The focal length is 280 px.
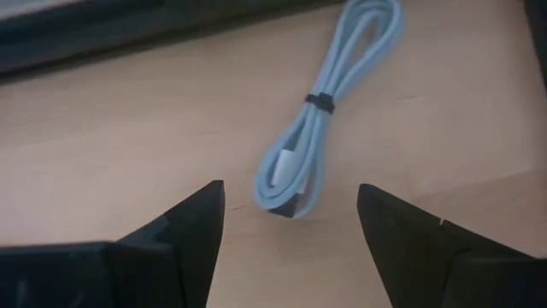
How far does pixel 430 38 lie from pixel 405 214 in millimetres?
100

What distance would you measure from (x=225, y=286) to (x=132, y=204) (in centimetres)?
6.2

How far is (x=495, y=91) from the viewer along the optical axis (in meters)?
0.13

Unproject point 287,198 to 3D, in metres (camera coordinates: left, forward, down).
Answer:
(-0.006, 0.124, 0.021)

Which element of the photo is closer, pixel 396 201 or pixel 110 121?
pixel 396 201

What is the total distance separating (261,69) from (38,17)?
0.343 ft

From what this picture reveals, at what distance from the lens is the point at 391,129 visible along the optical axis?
0.439ft

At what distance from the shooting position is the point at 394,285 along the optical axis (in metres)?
0.08

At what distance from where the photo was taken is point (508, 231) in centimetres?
13.1

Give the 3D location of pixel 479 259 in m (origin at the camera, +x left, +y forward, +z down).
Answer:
(-0.039, 0.052, 0.021)

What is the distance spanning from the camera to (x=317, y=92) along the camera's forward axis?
4.92 inches

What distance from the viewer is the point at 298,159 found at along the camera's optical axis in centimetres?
12.2

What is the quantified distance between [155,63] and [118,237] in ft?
0.29

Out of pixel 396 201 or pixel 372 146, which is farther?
pixel 372 146

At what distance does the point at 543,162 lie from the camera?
13.1 cm

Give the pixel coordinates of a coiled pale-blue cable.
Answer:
(321, 120)

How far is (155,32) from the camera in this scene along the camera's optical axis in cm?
13.1
